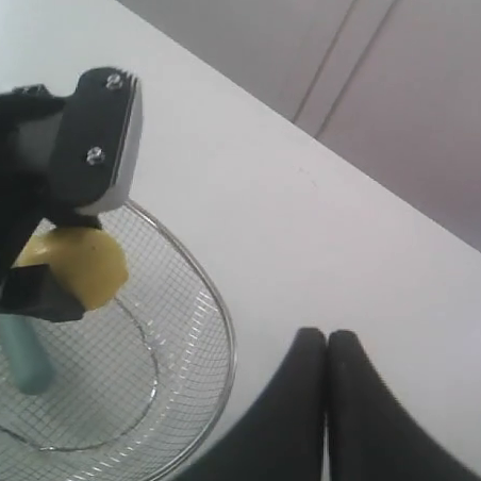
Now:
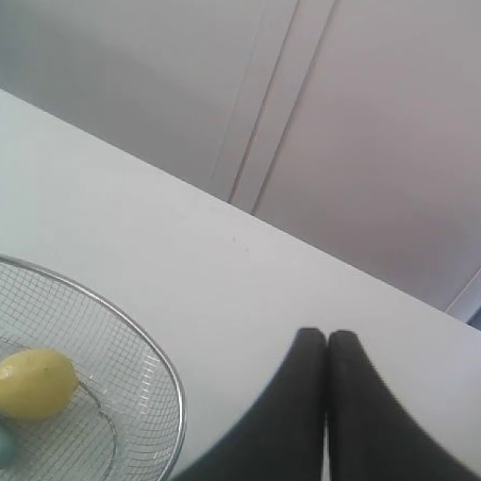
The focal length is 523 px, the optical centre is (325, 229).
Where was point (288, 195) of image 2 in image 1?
[358, 120]
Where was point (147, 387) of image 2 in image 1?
[196, 326]
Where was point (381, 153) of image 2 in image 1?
[470, 86]
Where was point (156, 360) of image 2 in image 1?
[209, 298]
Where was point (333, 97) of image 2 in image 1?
[427, 14]
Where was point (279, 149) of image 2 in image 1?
[355, 68]
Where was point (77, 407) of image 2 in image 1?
[121, 334]
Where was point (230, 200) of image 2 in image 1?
[295, 118]
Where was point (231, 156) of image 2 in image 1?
[302, 70]
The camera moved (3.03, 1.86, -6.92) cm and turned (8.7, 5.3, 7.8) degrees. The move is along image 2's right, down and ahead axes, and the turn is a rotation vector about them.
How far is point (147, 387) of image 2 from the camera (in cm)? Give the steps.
In image 1: (196, 326)
Lens distortion: small
With the camera's turn undone = (196, 326) rotated by (-8.7, -5.3, -7.8) degrees = (158, 437)
Disparity in y = 437 - 387 = 50 px
Pixels from centre = 437 - 229 = 208 px
Depth = (focal length * move down - pixels from centre * move ahead) / disparity = (523 * 1.86 - 208 * (-6.92)) / 50 = (972.78 - (-1439.36)) / 50 = 2412.14 / 50 = 48.2 cm
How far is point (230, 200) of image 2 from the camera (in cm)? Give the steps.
In image 1: (295, 118)
Lens distortion: small
With the camera's turn undone = (295, 118) rotated by (-8.7, -5.3, -7.8) degrees = (238, 206)
Disparity in x = 238 - 230 = 8 px, too small to triangulate
Estimated depth ≈ 127.1 cm
